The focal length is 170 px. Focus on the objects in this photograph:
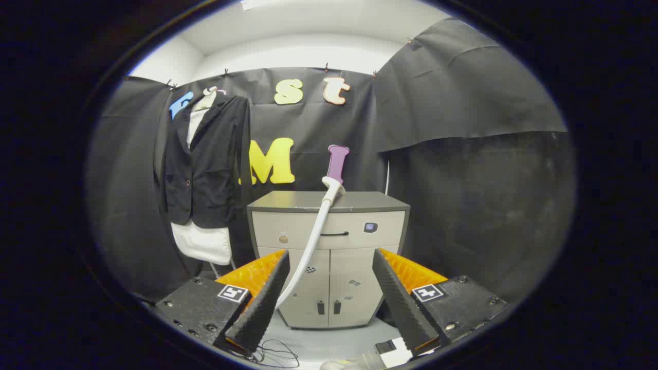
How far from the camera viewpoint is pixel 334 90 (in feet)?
3.11

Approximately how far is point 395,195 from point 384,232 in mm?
490

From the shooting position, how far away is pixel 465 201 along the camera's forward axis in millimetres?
453

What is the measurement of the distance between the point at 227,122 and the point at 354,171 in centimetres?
80.3

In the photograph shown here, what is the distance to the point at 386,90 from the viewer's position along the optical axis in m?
0.80

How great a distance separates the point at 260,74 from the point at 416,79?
107.7cm

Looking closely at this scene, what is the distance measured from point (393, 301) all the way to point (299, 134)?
3.374 ft

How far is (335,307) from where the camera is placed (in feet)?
1.68

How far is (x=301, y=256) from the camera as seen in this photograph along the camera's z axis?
1.559 ft

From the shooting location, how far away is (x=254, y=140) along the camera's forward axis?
2.983 ft

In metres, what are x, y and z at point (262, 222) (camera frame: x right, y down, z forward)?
(-0.213, 0.121, 0.456)

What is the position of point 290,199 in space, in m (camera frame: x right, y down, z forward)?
(-0.153, 0.049, 0.576)

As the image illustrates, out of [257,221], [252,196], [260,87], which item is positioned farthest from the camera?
[260,87]

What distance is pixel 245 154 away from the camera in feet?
1.88

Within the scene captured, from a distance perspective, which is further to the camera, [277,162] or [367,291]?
[277,162]

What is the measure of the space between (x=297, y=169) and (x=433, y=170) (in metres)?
0.75

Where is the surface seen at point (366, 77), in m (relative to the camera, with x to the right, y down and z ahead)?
(0.237, -0.914, 0.928)

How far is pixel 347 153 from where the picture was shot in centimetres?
103.1

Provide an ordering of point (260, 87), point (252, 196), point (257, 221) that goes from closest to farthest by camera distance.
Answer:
point (257, 221) < point (252, 196) < point (260, 87)

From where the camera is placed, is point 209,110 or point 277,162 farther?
point 277,162

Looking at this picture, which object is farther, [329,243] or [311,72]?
[311,72]

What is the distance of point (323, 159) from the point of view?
1010mm

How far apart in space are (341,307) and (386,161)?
0.96 metres
